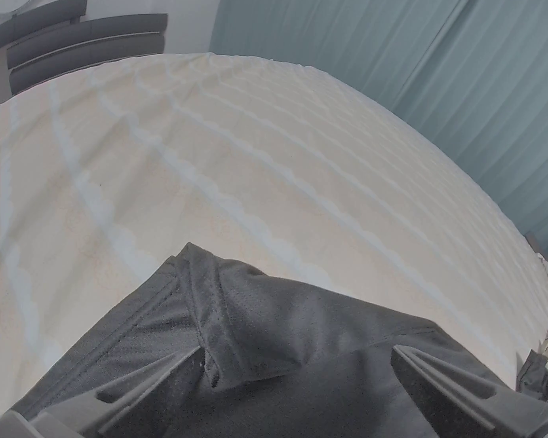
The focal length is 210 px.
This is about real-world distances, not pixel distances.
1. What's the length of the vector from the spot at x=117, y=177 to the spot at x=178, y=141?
About 7.5cm, straight-line.
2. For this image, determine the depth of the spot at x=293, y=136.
I'd say 28.0cm.
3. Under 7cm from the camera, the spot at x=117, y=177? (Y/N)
N
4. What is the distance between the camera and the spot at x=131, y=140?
Close to 18.6cm.
